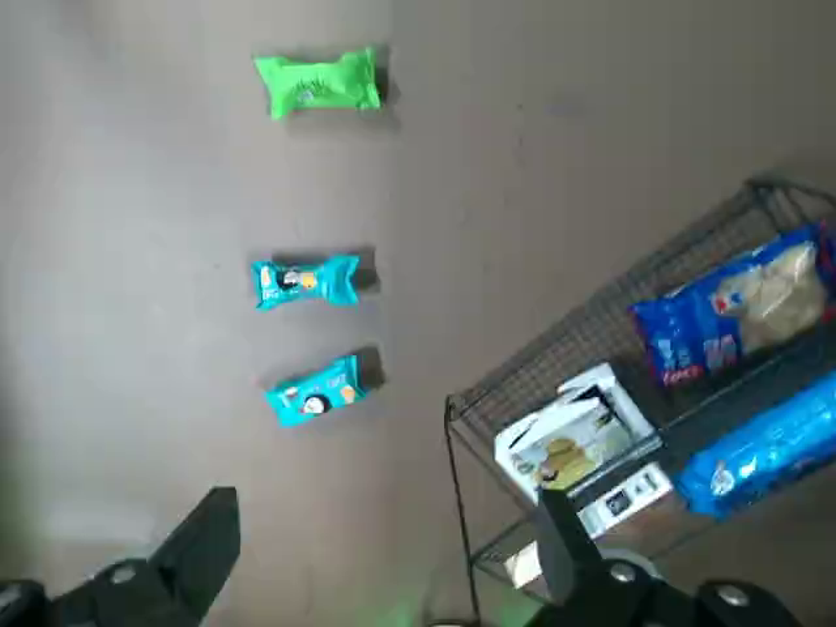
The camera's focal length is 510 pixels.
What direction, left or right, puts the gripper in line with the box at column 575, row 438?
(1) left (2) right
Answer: (2)
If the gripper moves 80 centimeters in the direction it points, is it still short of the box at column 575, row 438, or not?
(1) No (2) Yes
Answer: (1)
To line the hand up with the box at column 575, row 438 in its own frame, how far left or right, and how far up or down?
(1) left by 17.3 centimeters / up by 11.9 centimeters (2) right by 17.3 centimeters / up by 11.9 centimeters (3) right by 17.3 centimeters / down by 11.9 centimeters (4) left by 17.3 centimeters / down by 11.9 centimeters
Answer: (3)
